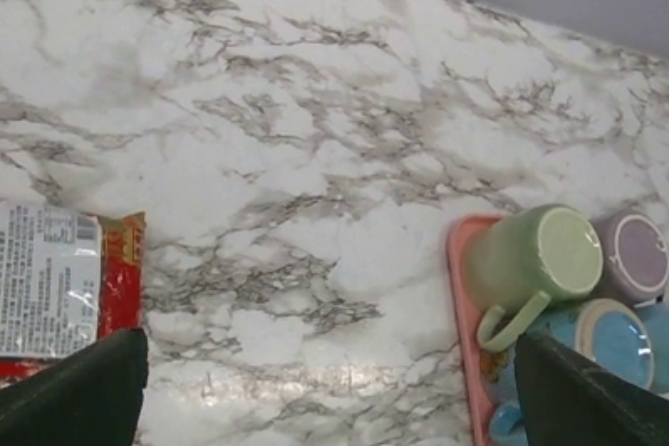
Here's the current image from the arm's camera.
With y pointing up, when moving the mouse from the green mug to the handle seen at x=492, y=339, is the vertical offset positive or negative?
Negative
Would the handle appear on the left or right if this photo were shown mirrored?
Left
If this photo were printed as a transparency, would the handle appear on the left or right when viewed face-up?
Right
